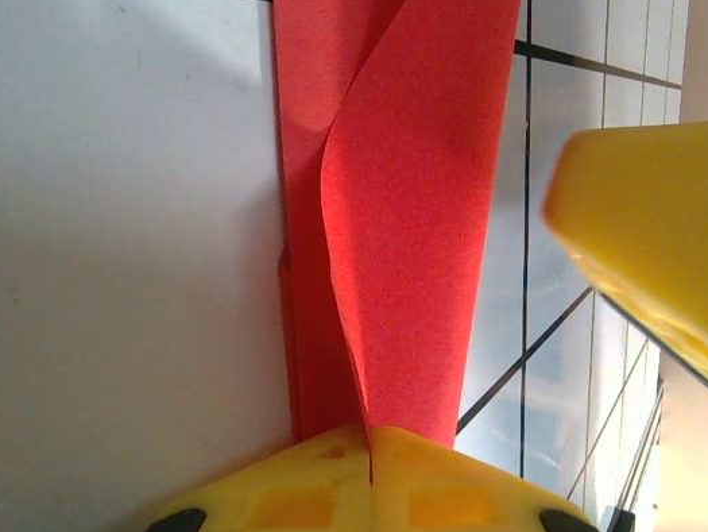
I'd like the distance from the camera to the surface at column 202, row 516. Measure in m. Roughly 0.064 m
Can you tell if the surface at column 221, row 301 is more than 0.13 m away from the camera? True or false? False
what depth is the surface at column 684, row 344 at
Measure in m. Roughly 0.077 m
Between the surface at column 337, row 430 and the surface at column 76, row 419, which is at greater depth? The surface at column 337, row 430
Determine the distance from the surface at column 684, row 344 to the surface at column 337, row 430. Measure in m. Roughly 0.054 m
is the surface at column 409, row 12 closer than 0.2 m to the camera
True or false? True
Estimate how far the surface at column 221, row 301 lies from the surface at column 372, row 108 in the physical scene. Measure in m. Roughly 0.044 m
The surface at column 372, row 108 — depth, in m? Roughly 0.094 m
